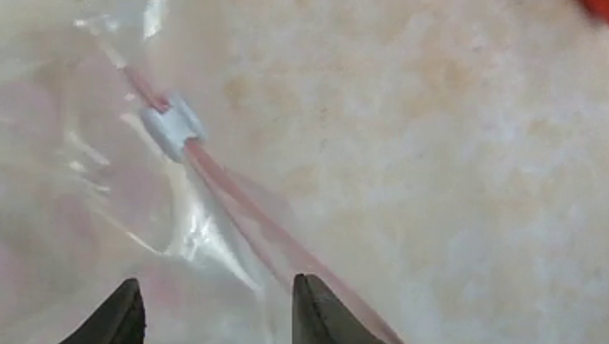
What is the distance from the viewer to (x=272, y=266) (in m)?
0.30

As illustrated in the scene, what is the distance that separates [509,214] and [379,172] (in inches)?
3.76

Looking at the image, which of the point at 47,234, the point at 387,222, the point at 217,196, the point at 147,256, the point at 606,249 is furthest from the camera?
the point at 606,249

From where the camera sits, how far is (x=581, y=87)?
0.46 m

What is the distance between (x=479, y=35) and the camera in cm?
40.3

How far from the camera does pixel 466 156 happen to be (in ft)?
1.27

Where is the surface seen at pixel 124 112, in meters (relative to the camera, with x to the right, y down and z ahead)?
(-0.069, -0.023, 0.271)

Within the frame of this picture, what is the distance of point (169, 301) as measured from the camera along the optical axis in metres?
0.27

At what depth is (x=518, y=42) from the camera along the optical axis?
1.386ft

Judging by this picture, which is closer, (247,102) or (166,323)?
(166,323)

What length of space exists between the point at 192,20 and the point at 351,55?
3.32 inches

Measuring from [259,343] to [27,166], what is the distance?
119mm

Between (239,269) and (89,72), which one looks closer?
(89,72)

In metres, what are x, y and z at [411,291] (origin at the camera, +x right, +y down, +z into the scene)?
(0.050, 0.057, 0.352)

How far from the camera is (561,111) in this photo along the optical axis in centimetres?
44.1

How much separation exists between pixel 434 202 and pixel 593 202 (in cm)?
13.4

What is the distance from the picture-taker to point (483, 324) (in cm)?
38.0

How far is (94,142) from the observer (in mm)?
262

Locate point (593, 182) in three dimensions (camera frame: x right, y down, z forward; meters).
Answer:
(0.171, 0.007, 0.452)

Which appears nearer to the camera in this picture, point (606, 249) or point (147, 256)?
point (147, 256)

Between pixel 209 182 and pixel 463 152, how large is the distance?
0.15 metres

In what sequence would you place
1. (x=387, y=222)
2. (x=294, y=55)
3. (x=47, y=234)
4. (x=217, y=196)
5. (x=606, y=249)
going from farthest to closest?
1. (x=606, y=249)
2. (x=387, y=222)
3. (x=294, y=55)
4. (x=217, y=196)
5. (x=47, y=234)

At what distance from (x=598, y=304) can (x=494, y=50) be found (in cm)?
16.3
